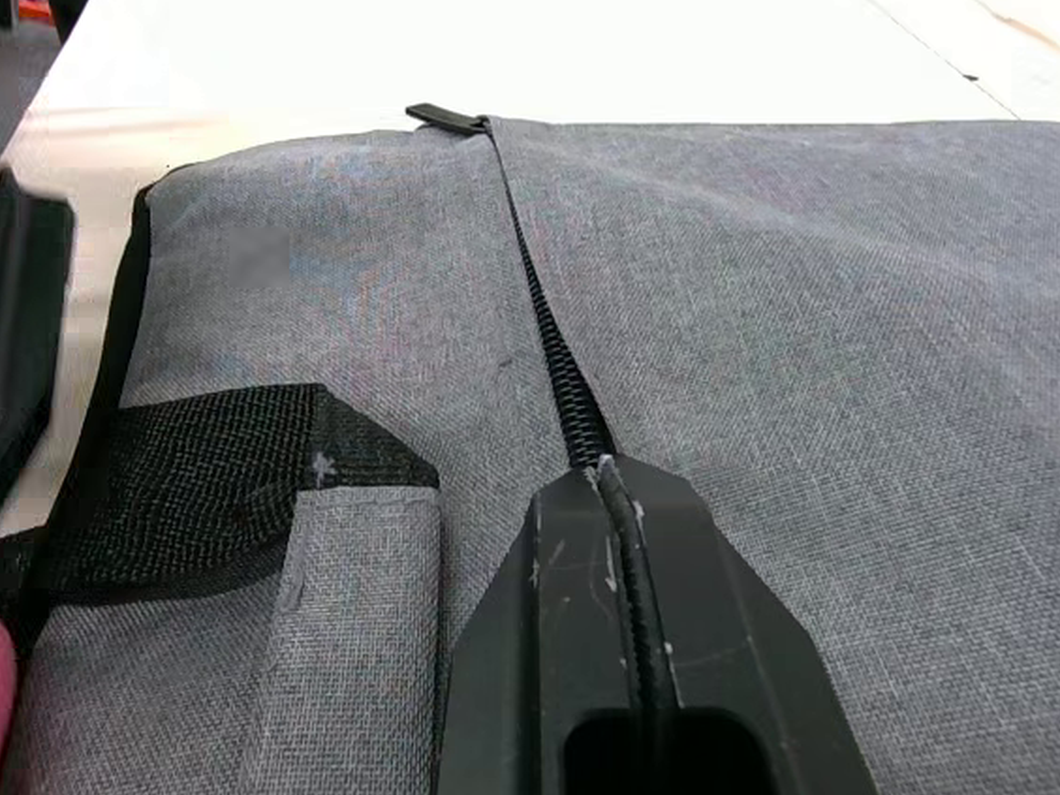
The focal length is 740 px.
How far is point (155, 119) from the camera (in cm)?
26.6
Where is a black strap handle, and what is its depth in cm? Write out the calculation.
Location: (232, 497)
Edge pixels: (60, 520), (419, 458)
Size in pixels = sqrt((419 - 60)^2 + (520 - 458)^2) = 364 px
Real size ≈ 5.0 cm
Depth = focal length * real size / size in pixels = 740 * 5.0 / 364 = 10.2 cm
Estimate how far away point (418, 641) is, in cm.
8.0
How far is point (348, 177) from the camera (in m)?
0.150
